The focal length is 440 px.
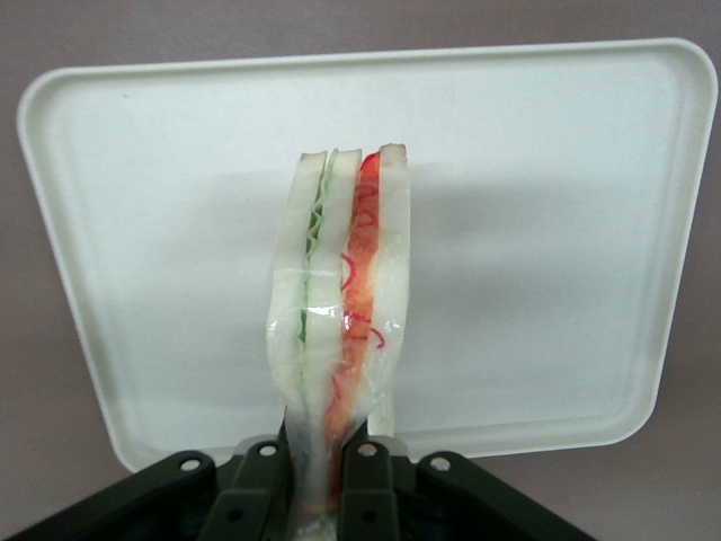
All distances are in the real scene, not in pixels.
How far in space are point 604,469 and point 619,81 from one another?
0.916 ft

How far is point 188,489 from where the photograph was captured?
4.02 inches

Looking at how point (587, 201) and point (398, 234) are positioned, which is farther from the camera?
point (587, 201)

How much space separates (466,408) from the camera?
31.2cm

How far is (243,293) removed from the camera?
10.82 inches

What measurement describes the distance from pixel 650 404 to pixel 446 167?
22.9 cm

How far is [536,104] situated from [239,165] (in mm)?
173

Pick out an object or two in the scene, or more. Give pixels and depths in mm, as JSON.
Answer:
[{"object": "tray", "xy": [541, 214], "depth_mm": 268}, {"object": "sandwich", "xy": [339, 327], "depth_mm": 139}]

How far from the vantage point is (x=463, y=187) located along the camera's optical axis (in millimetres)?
260

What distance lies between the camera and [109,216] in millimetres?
255

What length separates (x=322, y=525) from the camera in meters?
0.12

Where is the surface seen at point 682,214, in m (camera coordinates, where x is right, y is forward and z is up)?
(0.200, 0.272, 0.039)

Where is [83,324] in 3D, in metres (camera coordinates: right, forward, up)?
(-0.177, 0.274, -0.030)

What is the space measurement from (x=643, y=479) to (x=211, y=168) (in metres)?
0.39

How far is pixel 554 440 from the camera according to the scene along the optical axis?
1.059 ft

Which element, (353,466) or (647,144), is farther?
(647,144)

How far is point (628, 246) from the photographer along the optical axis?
0.911 ft

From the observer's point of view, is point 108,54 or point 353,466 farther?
point 108,54
